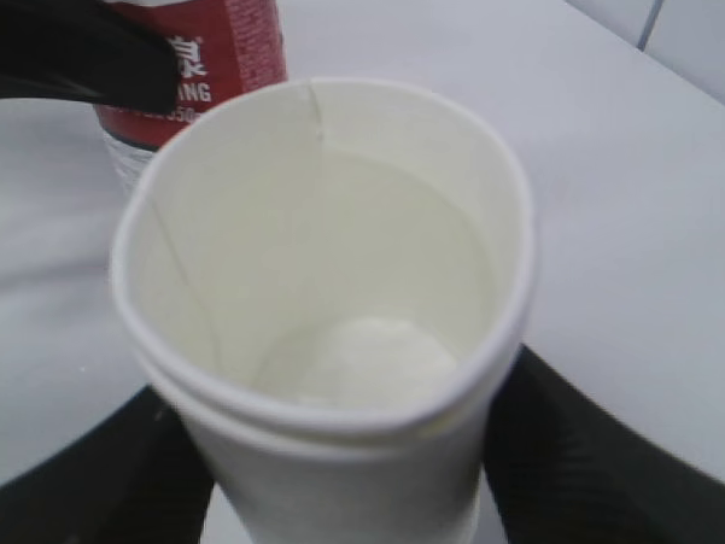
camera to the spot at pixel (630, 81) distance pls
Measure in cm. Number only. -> 40
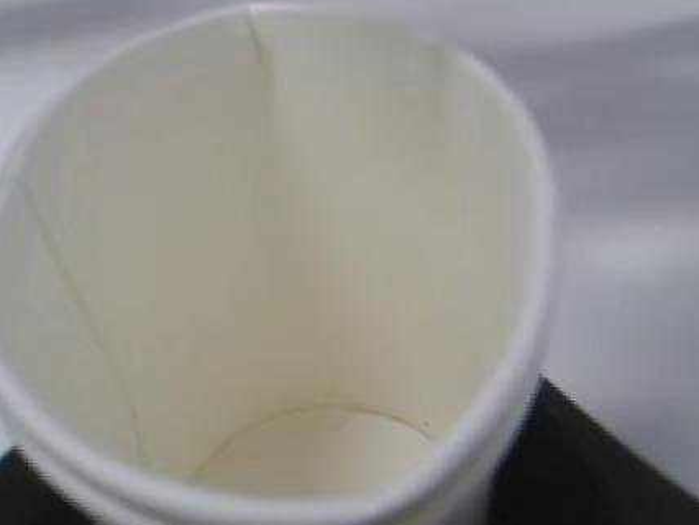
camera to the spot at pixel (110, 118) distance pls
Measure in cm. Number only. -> 11
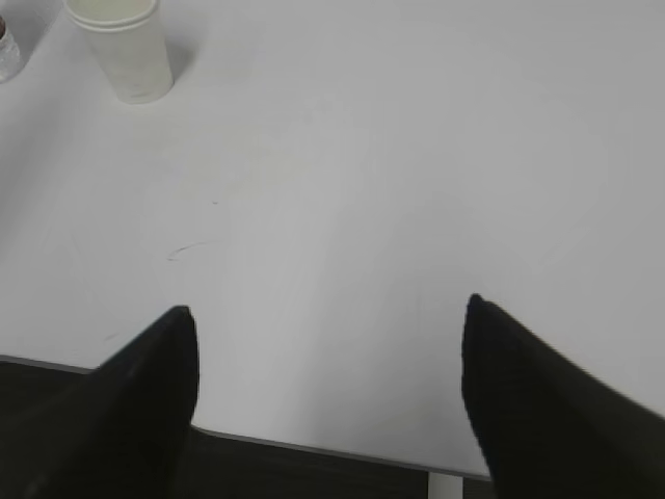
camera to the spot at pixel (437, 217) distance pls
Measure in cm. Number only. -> 40
